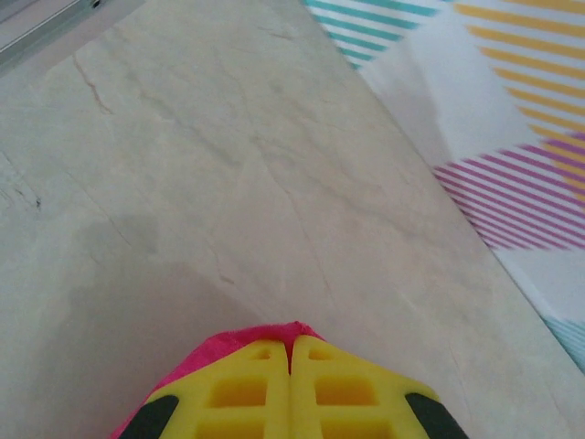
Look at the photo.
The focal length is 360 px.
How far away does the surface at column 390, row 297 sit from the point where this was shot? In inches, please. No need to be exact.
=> Approximately 9 in.
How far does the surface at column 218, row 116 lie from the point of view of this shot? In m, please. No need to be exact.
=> It's roughly 0.20 m from the lens.
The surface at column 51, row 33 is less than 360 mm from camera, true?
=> Yes
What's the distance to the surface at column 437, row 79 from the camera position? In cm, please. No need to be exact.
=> Estimated at 20 cm.
